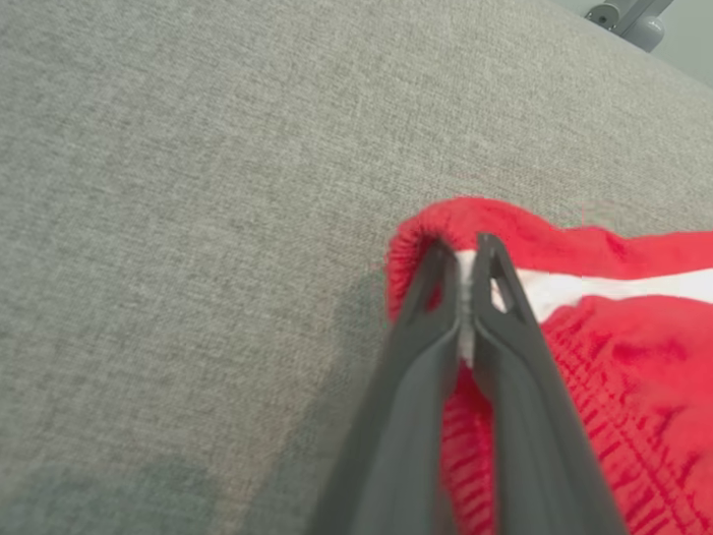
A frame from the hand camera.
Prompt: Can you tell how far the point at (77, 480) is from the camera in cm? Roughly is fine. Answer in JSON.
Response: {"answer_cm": 11}

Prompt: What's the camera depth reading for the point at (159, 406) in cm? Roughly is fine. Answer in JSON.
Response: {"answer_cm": 12}

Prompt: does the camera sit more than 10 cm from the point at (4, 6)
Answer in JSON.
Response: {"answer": true}

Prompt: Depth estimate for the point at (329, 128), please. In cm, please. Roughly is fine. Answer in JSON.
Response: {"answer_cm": 15}

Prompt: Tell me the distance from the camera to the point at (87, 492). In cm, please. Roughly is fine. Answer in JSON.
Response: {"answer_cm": 11}

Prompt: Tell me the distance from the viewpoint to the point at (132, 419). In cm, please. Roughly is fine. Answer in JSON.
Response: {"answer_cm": 11}

